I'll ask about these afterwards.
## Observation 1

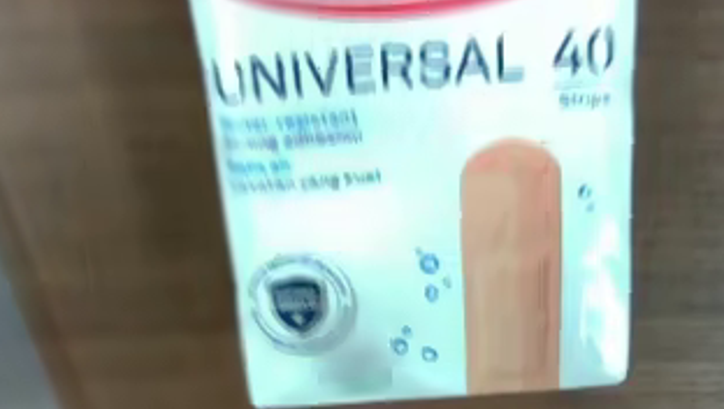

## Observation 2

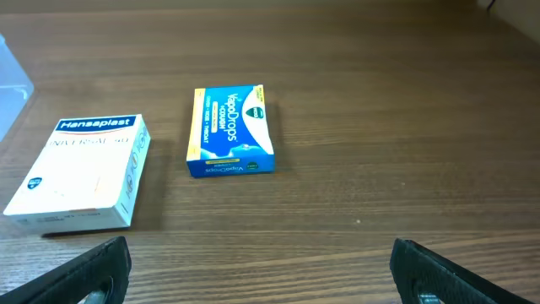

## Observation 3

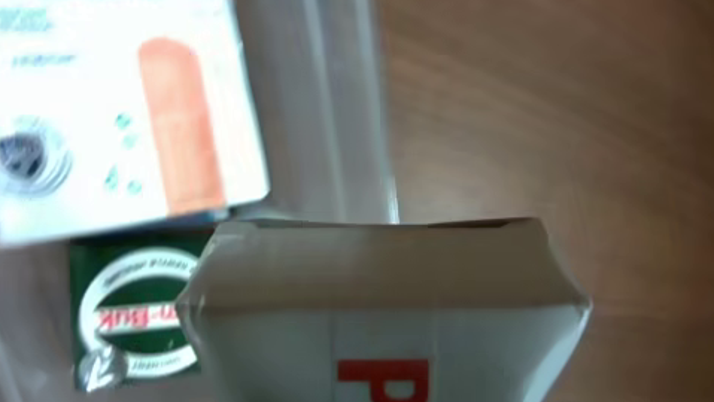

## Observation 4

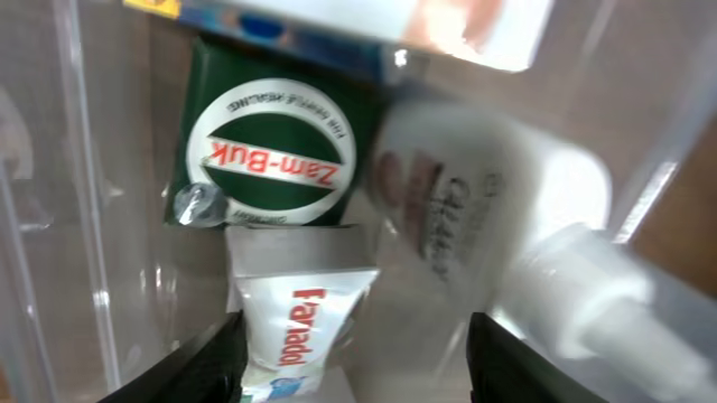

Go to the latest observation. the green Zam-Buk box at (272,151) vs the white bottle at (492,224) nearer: the white bottle
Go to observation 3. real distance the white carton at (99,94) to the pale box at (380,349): 12.3 cm
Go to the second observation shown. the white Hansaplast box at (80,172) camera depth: 22.1 cm
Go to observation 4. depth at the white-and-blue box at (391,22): 6.9 cm
